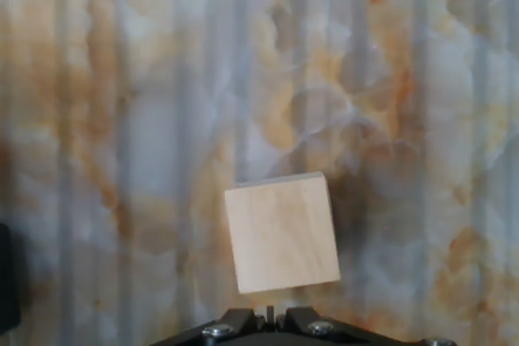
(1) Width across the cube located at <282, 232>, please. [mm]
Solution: 59 mm
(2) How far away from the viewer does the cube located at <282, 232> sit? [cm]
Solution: 30 cm
